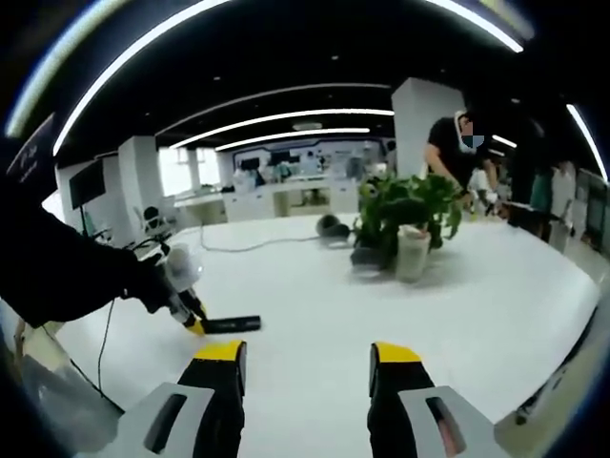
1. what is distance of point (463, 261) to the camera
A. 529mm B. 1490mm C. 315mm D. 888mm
A.
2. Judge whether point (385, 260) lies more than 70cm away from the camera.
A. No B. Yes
A.
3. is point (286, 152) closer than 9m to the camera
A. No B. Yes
B.
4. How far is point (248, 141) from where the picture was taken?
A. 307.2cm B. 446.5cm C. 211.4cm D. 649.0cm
B.
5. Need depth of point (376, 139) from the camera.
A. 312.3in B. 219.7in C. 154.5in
C.
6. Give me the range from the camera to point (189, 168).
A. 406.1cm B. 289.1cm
A.
